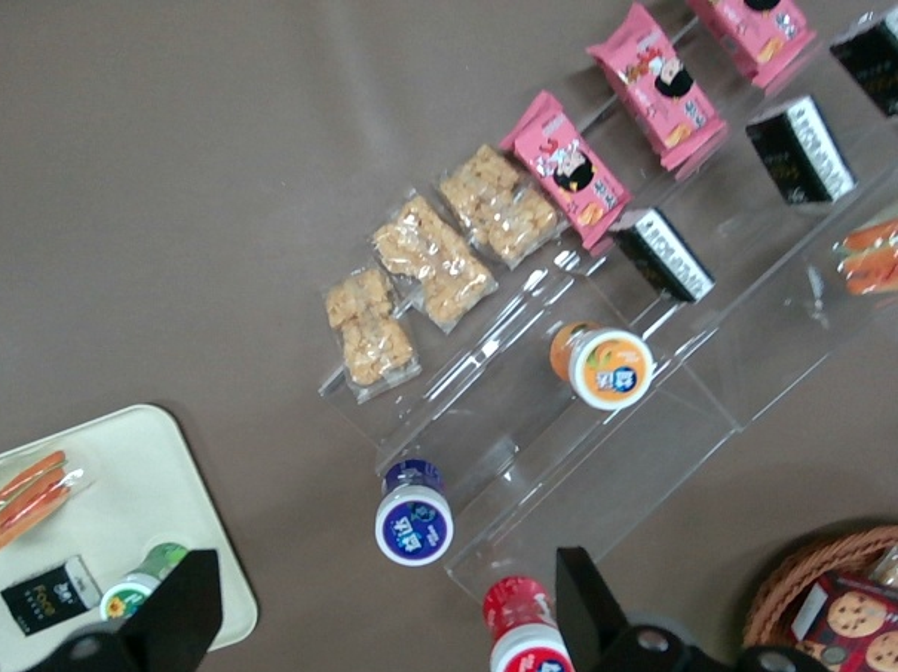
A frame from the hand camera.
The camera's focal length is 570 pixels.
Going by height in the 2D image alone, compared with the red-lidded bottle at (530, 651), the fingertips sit higher.
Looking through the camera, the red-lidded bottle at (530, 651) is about 352 mm away.
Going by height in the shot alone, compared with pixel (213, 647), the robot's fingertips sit higher.
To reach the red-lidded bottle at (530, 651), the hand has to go right.
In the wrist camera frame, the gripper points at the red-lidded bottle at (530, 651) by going down.
